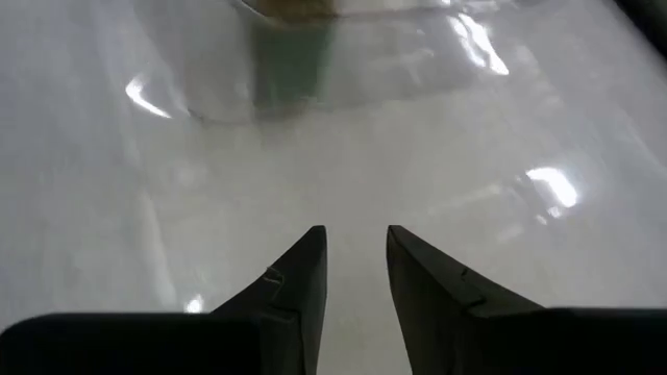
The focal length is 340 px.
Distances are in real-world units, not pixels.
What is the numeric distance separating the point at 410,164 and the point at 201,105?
0.467ft

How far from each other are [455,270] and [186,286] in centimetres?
15.0

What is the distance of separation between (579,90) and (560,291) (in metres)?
0.185

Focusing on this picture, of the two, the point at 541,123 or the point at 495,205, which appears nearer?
the point at 495,205

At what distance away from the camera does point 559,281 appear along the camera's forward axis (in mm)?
223

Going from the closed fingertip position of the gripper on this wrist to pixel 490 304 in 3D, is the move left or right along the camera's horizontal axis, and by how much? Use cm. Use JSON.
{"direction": "right", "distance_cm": 1.7}

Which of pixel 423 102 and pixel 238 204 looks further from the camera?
pixel 423 102

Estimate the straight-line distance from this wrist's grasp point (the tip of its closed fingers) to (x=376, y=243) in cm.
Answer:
10.1

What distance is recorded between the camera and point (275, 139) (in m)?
0.219

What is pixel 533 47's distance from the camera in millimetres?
305

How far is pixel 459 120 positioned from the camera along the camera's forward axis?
0.837ft

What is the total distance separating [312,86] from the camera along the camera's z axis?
0.239m

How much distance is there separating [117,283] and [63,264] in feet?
0.094

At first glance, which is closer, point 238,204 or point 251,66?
point 238,204

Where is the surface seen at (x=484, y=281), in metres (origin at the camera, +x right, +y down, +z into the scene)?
(0.031, 0.020, 0.069)

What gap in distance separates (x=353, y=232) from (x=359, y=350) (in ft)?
0.213

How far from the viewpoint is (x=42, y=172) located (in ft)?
0.600

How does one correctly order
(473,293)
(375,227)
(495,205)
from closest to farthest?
1. (473,293)
2. (375,227)
3. (495,205)

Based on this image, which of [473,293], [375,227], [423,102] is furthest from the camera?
[423,102]

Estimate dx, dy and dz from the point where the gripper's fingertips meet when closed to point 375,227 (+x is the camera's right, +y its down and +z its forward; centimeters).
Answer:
(1.7, 0.7, 10.1)

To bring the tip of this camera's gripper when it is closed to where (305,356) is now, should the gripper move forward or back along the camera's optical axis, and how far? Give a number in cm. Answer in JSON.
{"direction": "back", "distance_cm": 4.2}

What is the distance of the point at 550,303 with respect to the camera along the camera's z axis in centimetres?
21.6

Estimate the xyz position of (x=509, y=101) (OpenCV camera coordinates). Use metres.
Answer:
(0.144, -0.069, 0.273)

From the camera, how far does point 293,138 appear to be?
0.222m

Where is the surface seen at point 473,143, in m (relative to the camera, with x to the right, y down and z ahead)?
(0.105, -0.032, 0.250)

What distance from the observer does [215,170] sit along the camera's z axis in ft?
0.667

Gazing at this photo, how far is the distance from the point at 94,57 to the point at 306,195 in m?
0.162
